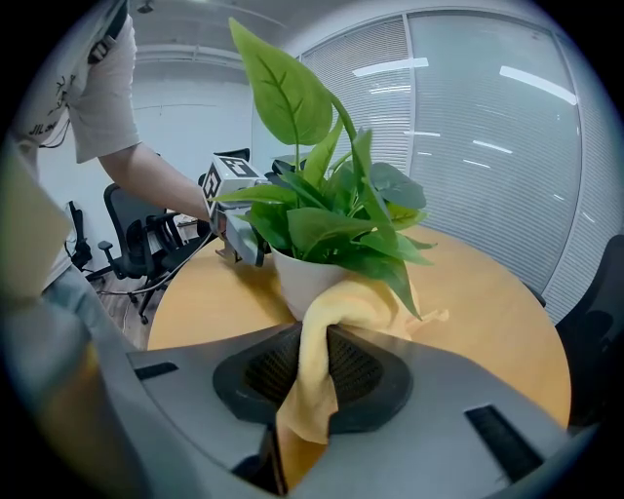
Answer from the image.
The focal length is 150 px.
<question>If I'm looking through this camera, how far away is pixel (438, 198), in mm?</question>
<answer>679 millimetres.</answer>
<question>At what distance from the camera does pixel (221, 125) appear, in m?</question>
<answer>Somewhere near 1.630 metres.</answer>
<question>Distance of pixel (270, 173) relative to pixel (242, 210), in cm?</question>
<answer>Estimated: 125.1 centimetres.</answer>
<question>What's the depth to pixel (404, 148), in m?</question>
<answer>0.720 metres.</answer>
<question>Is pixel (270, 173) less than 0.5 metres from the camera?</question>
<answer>Nope.</answer>
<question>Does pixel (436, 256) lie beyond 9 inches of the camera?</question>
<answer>Yep.</answer>
